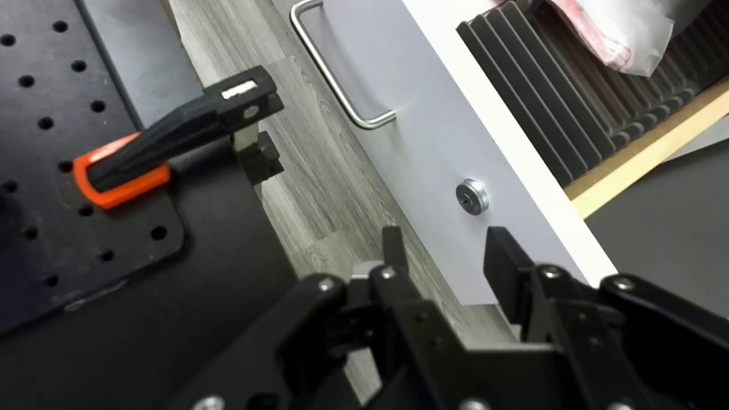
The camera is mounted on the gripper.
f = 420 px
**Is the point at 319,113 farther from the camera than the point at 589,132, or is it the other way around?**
The point at 319,113

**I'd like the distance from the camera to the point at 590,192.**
25.0 cm

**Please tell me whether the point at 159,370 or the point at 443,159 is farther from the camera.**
The point at 443,159

